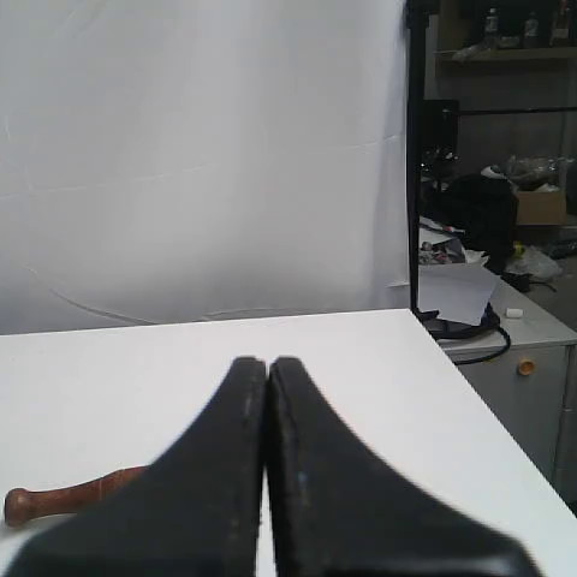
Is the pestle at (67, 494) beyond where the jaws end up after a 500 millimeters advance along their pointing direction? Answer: no
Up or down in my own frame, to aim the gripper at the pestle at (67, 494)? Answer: down
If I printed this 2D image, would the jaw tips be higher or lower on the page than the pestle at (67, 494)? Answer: higher
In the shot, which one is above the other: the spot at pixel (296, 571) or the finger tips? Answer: the finger tips
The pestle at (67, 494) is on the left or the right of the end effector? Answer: left
